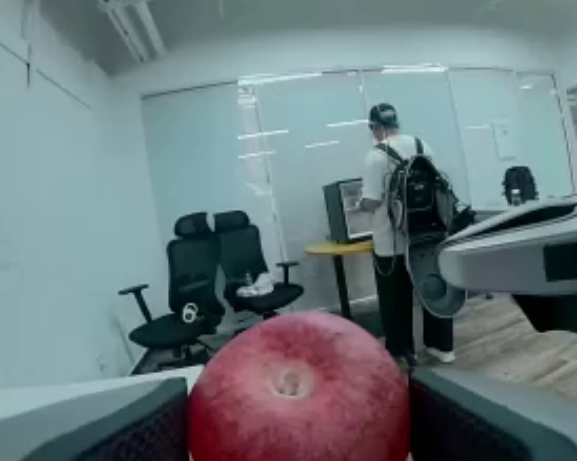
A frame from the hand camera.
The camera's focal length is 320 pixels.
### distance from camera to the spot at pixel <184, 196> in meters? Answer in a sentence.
The spot at pixel <184, 196> is at a depth of 2.8 m.

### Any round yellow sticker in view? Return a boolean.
False

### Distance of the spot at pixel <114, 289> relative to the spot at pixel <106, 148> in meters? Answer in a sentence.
The distance from the spot at pixel <106, 148> to the spot at pixel <114, 289> is 1.3 m.

